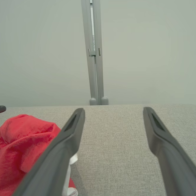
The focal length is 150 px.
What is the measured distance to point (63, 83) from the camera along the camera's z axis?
2.421ft

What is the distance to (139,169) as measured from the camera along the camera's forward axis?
0.249m

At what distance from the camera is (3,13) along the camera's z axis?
62.0 centimetres

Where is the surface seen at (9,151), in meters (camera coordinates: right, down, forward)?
(-0.115, 0.069, 0.193)

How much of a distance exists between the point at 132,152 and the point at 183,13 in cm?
61.5

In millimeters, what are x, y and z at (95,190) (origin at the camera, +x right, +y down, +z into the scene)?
(-4, 143, 222)

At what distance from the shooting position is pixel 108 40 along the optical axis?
64.5cm

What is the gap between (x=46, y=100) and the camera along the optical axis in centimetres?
78.2

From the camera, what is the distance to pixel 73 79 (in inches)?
28.63

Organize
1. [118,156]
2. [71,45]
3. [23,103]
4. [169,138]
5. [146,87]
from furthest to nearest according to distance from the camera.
1. [23,103]
2. [146,87]
3. [71,45]
4. [118,156]
5. [169,138]

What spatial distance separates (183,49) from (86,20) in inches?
17.70

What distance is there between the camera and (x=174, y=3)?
565mm

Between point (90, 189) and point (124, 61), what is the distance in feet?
1.871

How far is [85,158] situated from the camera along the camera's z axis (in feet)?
0.907

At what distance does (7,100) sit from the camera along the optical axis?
795mm

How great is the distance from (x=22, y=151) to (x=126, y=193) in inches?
6.38

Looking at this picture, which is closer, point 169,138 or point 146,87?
point 169,138

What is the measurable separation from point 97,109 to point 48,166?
379 mm

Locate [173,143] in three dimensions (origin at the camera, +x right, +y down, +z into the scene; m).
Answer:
(0.040, 0.024, 0.074)

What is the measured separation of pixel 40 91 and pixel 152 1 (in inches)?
25.73

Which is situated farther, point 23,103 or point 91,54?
point 23,103

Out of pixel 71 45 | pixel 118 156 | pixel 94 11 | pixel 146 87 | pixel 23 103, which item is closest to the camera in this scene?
pixel 118 156

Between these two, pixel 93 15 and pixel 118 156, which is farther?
pixel 93 15
